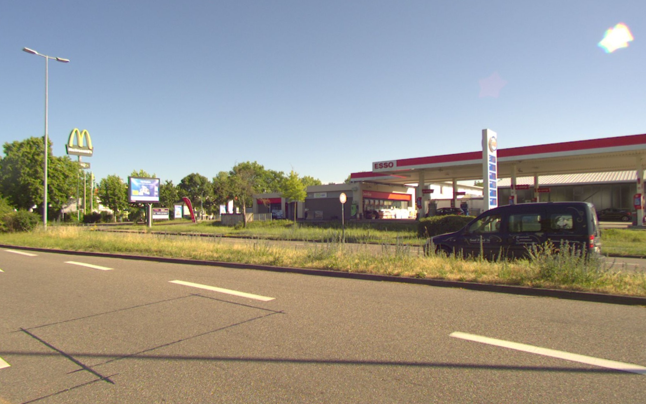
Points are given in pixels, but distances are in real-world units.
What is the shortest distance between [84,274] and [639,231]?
12.6 meters

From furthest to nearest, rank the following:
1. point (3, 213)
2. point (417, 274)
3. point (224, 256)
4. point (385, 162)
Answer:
point (385, 162) → point (3, 213) → point (224, 256) → point (417, 274)

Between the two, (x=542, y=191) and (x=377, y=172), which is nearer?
(x=377, y=172)

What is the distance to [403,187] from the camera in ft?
192

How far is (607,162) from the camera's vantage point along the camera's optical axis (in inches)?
1386

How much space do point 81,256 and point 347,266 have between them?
1005cm

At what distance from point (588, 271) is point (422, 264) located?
290 centimetres

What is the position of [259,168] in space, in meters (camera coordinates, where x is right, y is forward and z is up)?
(-11.90, 75.00, 6.01)

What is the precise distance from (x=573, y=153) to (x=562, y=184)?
920 inches

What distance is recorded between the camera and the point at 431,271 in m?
8.62

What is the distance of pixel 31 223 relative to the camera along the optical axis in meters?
23.3

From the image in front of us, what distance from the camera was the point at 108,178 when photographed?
6852 cm

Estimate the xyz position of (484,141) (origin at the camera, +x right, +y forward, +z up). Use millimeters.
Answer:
(9420, 24973, 3484)

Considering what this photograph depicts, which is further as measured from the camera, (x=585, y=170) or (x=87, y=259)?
(x=585, y=170)

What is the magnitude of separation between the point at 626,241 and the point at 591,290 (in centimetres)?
322

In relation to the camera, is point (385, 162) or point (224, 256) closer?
point (224, 256)

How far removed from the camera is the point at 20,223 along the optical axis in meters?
22.9

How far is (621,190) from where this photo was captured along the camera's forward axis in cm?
4759

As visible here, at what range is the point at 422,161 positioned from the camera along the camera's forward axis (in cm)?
3635

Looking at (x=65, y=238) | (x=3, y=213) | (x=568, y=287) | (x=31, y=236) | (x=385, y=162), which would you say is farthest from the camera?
(x=385, y=162)

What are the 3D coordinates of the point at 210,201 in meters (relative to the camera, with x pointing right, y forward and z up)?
(-18.36, 65.57, 0.05)

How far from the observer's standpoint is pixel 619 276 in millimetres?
7481

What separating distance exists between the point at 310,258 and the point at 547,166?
33.8 m
